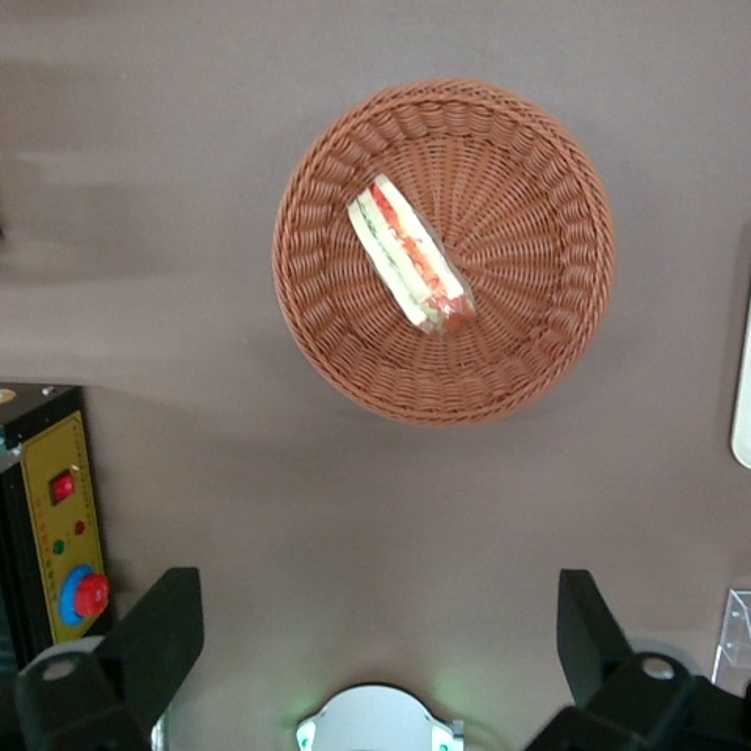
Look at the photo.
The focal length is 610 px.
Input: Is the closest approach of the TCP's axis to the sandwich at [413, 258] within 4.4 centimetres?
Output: No.
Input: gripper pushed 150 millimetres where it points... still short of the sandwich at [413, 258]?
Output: Yes.
